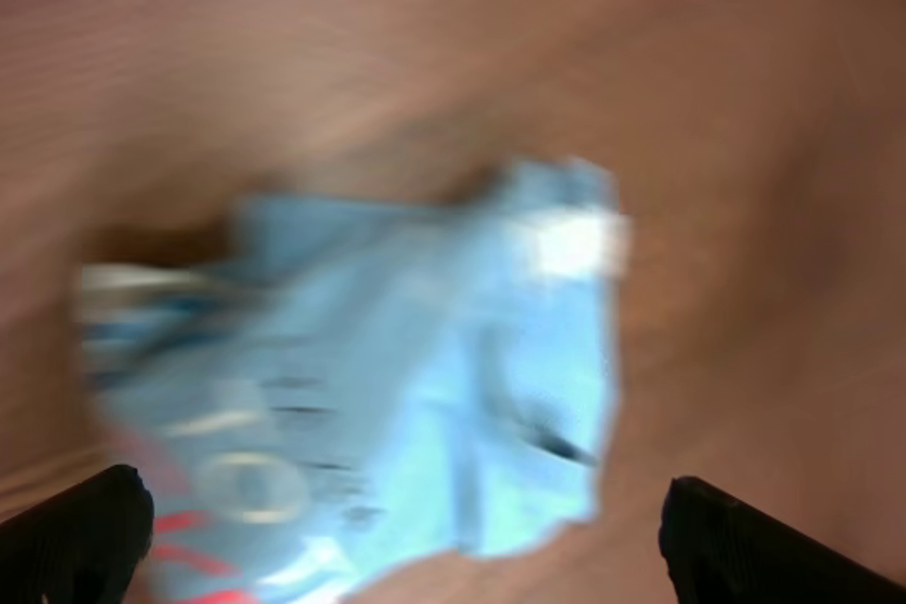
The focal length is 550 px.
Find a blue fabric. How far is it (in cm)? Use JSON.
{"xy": [421, 366], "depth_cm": 23.7}
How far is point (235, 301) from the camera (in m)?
0.23
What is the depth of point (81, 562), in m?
0.08
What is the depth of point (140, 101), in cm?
22.5
